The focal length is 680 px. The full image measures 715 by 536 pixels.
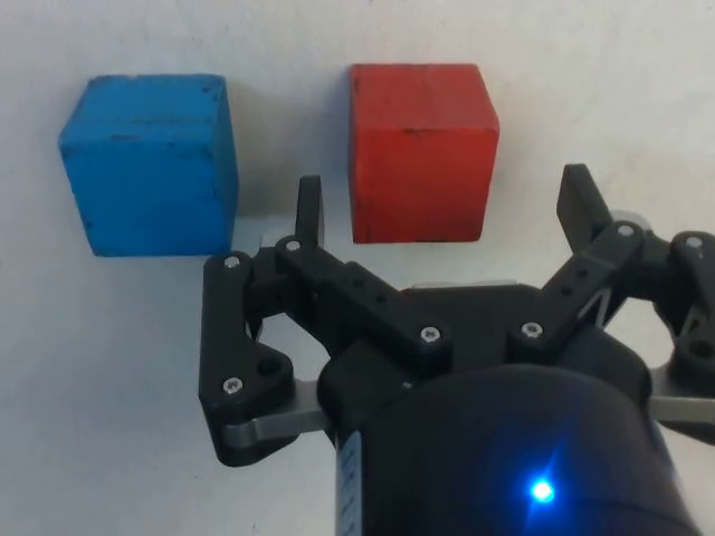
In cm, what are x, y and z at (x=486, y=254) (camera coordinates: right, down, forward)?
(6.1, -1.2, 32.6)

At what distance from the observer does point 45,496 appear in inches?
17.31

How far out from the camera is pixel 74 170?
0.742ft

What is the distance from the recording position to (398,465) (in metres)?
0.111

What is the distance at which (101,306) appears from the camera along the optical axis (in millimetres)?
335

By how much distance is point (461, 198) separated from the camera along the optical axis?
24.3 cm

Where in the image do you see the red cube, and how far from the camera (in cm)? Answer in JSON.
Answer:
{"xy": [422, 150], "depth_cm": 22.9}

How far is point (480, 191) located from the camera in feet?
0.793

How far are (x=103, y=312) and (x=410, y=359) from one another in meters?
0.244

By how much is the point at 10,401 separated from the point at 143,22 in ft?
0.774

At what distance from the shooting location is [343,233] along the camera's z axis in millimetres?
314

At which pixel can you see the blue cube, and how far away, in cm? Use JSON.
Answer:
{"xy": [150, 164], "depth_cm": 22.7}

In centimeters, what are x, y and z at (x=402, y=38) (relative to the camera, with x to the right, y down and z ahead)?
(1.6, -9.0, 25.5)

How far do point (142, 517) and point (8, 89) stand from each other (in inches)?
12.16

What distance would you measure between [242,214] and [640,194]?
0.179m

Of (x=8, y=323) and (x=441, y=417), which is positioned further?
(x=8, y=323)

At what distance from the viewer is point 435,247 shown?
0.322m

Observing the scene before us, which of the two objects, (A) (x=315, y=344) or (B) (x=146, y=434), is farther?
(B) (x=146, y=434)

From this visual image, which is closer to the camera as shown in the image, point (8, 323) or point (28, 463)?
point (8, 323)
